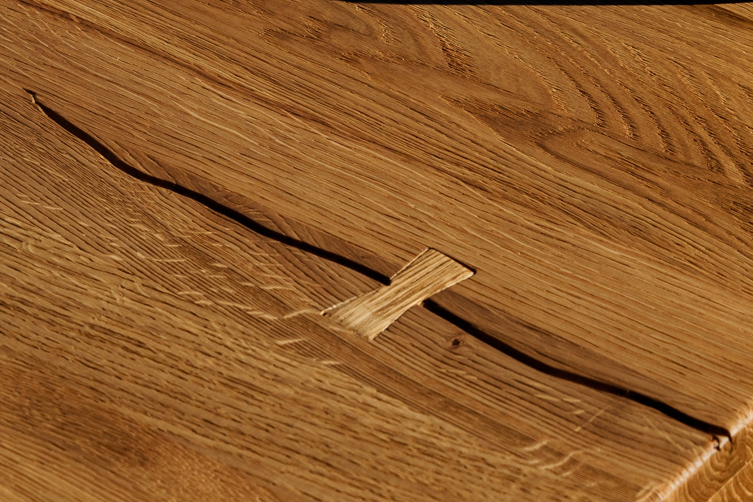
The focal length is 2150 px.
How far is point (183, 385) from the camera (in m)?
0.836
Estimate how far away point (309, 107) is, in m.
0.969
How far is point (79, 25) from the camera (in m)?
1.022
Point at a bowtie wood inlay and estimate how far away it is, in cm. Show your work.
Pixel: (400, 294)
Edges: (341, 325), (460, 262)
Span in pixels = √((460 − 341)² + (325 − 262)²) = 135 px
Actual span ≈ 5.5 cm
Distance = focal length × actual span ÷ span in pixels = 2150 × 5.5 ÷ 135 = 87.6 cm
